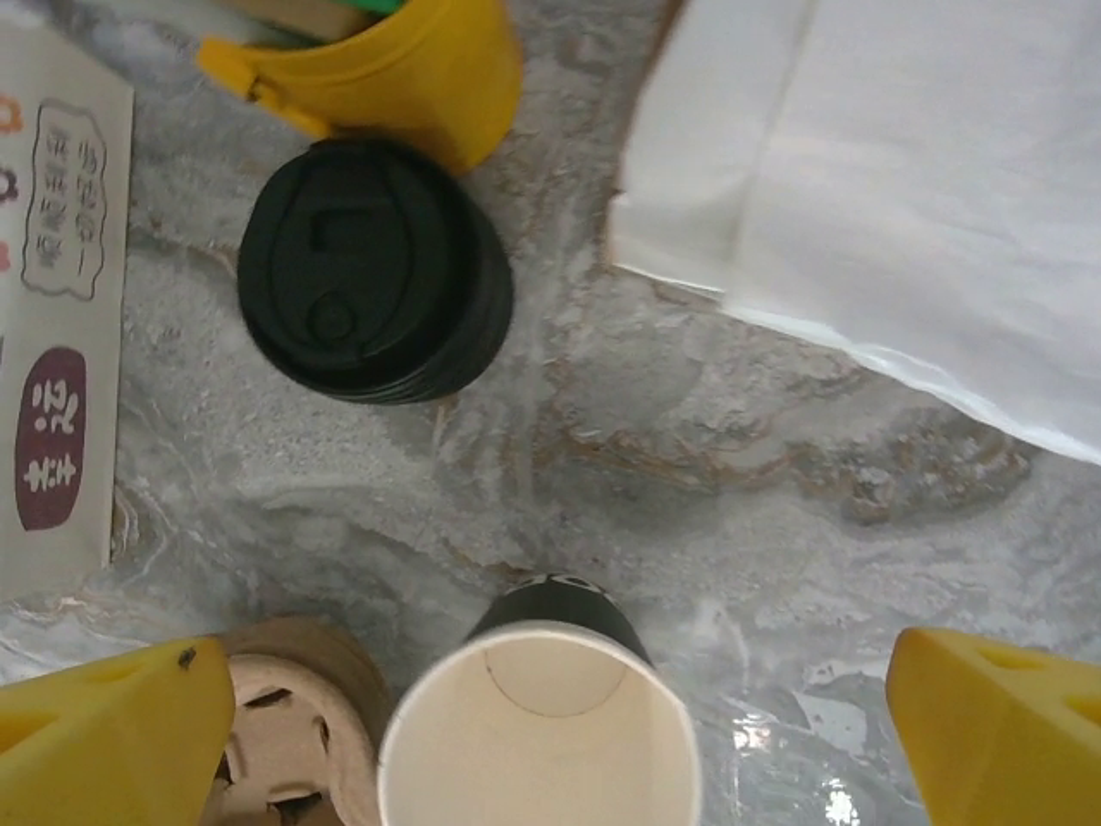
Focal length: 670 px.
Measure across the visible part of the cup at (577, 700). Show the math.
Actual size ≈ 7.3 cm
Opposite edges: (405, 700), (678, 700)
Size in the image = 678 − 405 = 273 px
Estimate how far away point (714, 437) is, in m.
0.282
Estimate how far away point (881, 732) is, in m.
0.282
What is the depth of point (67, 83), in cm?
25.1
